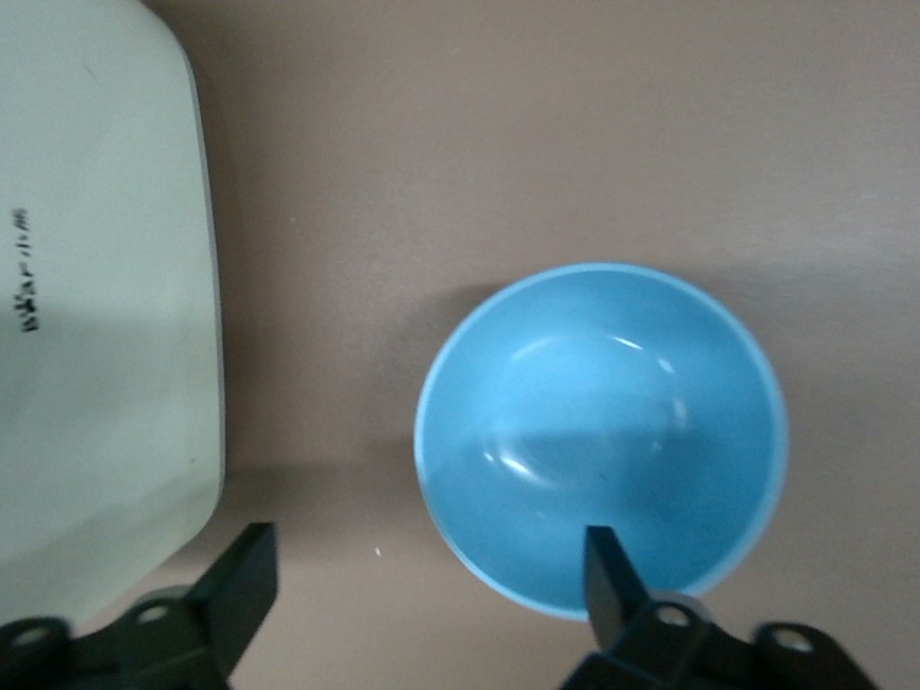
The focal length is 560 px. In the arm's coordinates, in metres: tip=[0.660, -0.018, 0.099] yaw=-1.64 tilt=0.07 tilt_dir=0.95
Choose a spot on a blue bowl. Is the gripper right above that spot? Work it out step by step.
Blue bowl: pixel (601, 394)
Going straight down, the gripper lands at: (445, 507)
Gap right in the picture ≈ 0.066 m
Gap up in the picture ≈ 0.037 m
Picture right, in the arm's axes = (cos(yaw), sin(yaw)) = (cos(-1.64), sin(-1.64)) = (-0.069, -0.998)
Picture up, in the arm's axes = (-sin(yaw), cos(yaw)) = (0.998, -0.069)
Move = gap right × picture right + gap up × picture up = 0.066 × (-0.069, -0.998) + 0.037 × (0.998, -0.069) = (0.032, -0.068) m
New position = tip + move = (0.660, -0.018) + (0.032, -0.068) = (0.692, -0.086) m
Distance to move = √(0.032² + (-0.068)²) = 0.075 m
Lined up (within 0.02 m)? 0.075 ≥ 0.02, so no
